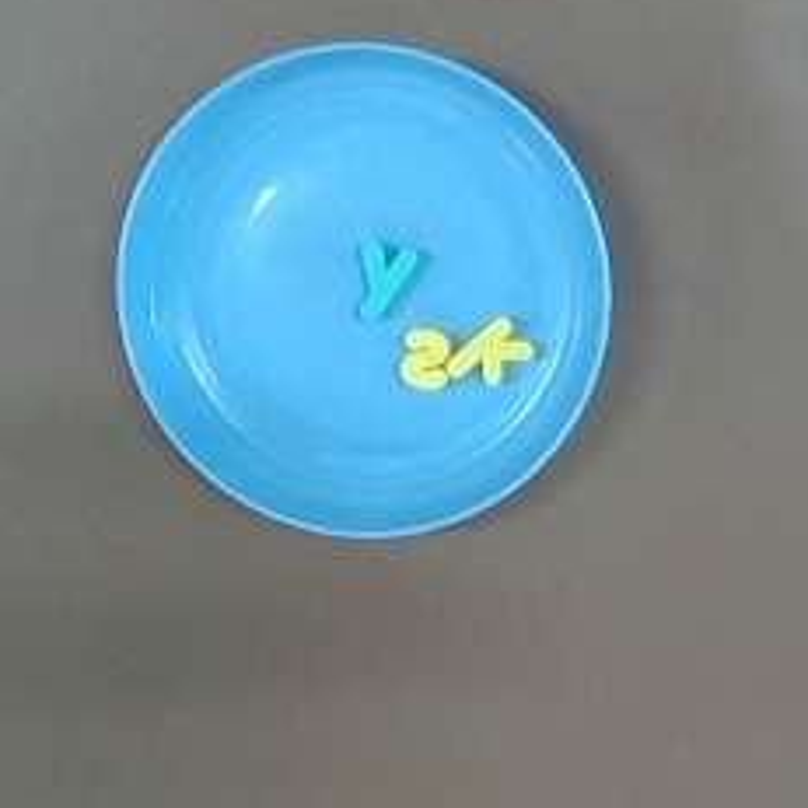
Prompt: Find the true width of the blue plate seen at <341, 148>. In centimetres, please.
Response: 19.8 cm

Prompt: Tell me how far into the scene the blue plate seen at <341, 148> sits, measured from the camera. In centimetres, please.
Response: 55.1 cm

